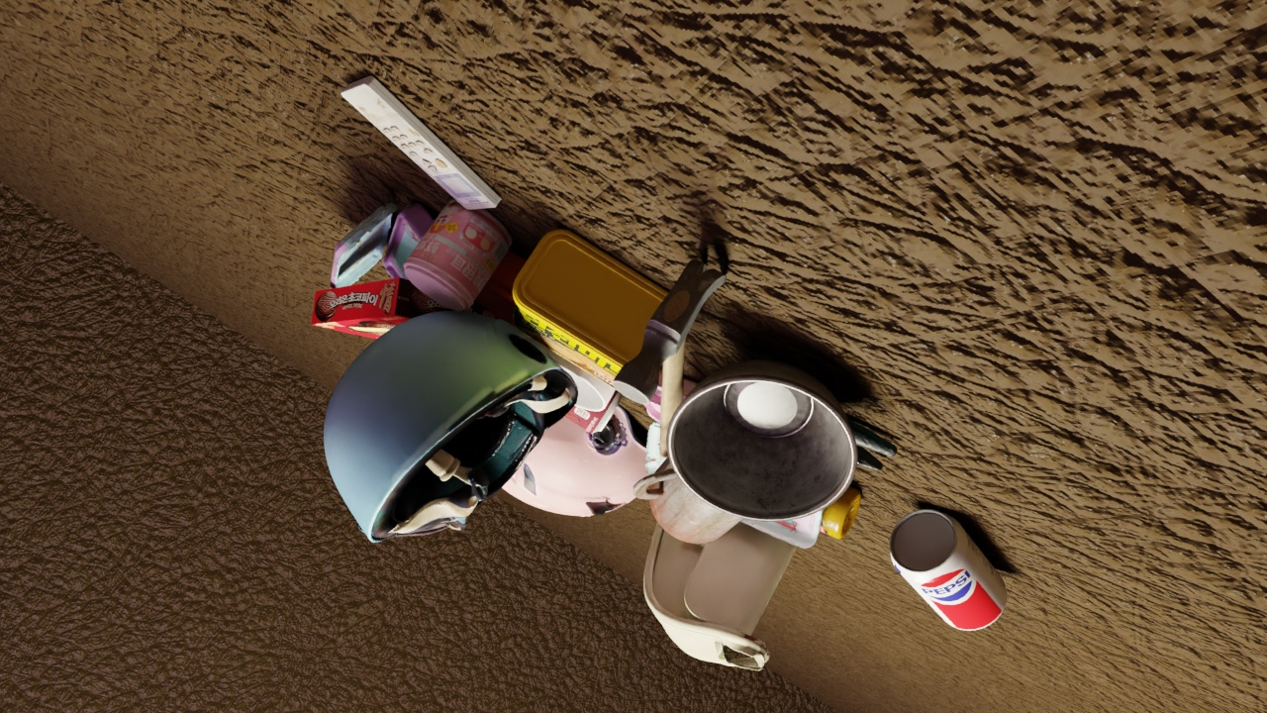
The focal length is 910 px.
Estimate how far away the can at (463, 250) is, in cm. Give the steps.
Edges: (487, 212), (428, 298)
True span ≈ 9.0 cm
Span in pixels = √((487 − 428)² + (298 − 212)²) = 104 px
Depth = focal length × true span / span in pixels = 910 × 9.0 / 104 = 78.8 cm
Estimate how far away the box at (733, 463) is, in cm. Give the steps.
Edges: (645, 478), (844, 477)
True span ≈ 19.6 cm
Span in pixels = √((844 − 645)² + (478 − 477)²) = 199 px
Depth = focal length × true span / span in pixels = 910 × 19.6 / 199 = 89.6 cm
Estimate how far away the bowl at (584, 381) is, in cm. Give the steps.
Edges: (539, 345), (615, 393)
True span ≈ 9.2 cm
Span in pixels = √((615 − 539)² + (393 − 345)²) = 90 px
Depth = focal length × true span / span in pixels = 910 × 9.2 / 90 = 93.0 cm
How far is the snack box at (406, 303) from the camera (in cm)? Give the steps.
Edges: (310, 318), (510, 294)
True span ≈ 20.8 cm
Span in pixels = √((510 − 310)² + (318 − 294)²) = 201 px
Depth = focal length × true span / span in pixels = 910 × 20.8 / 201 = 94.2 cm
